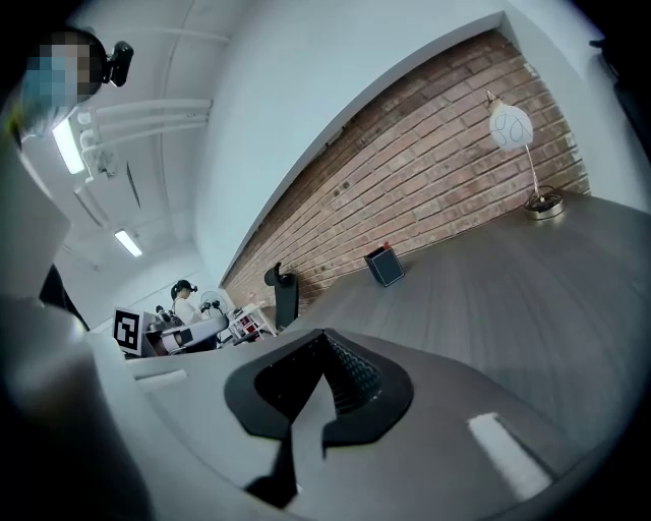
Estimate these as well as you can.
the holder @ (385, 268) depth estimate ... 20.0 inches
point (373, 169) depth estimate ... 24.7 inches
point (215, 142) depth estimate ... 43.1 inches
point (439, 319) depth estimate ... 10.1 inches
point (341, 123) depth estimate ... 21.5 inches
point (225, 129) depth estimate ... 36.6 inches
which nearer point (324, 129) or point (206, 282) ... point (324, 129)
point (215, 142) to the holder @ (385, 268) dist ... 71.7 inches
